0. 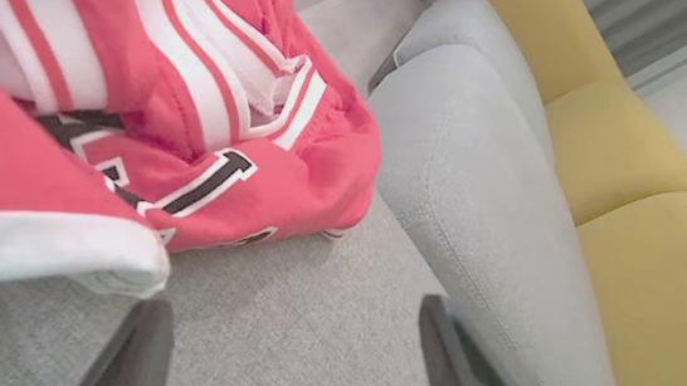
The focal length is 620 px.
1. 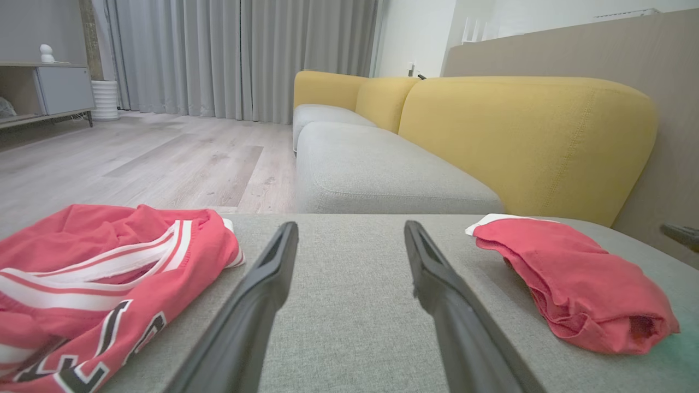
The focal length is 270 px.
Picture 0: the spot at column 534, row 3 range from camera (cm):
286
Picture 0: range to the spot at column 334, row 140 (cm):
27
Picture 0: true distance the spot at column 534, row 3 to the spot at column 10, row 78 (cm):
298
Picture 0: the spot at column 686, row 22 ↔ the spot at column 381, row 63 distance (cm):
214
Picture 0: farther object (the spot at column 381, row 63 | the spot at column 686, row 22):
spot at column 686, row 22
